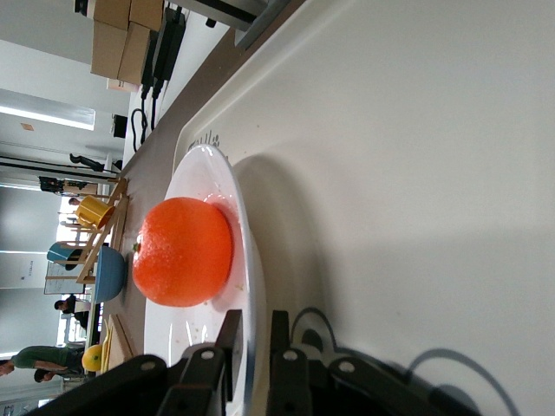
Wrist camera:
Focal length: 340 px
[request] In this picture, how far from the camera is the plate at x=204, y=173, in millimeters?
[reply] 232 millimeters.
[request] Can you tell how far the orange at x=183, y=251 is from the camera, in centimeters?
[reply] 19.7 centimeters.
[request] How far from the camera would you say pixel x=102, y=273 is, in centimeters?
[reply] 73.2 centimeters.
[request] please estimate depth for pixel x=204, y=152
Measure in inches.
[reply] 8.5 inches.
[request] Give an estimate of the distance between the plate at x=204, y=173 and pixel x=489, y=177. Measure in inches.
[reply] 7.0 inches.
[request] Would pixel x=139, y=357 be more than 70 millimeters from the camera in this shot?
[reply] Yes.
